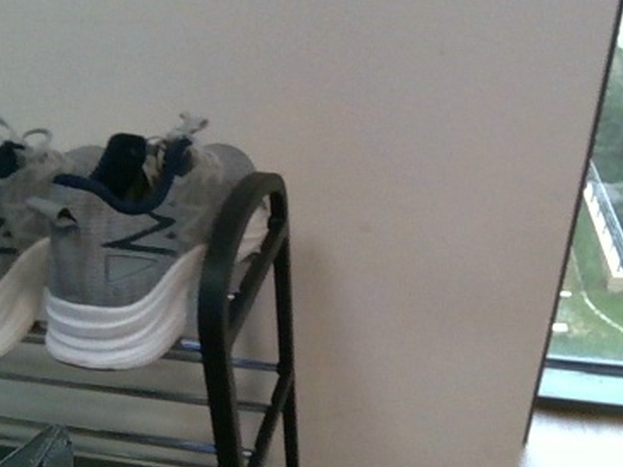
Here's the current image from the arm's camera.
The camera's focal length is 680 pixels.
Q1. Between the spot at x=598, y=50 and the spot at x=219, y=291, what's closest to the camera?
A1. the spot at x=219, y=291

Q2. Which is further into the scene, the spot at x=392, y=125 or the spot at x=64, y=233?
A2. the spot at x=392, y=125

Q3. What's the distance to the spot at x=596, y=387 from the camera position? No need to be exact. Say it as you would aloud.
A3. one hundred seventeen centimetres

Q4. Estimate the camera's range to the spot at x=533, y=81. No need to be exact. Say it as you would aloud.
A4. fifty-three centimetres

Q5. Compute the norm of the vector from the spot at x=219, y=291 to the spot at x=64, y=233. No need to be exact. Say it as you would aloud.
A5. ten centimetres

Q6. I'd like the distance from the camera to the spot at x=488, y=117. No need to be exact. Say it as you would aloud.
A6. fifty-four centimetres

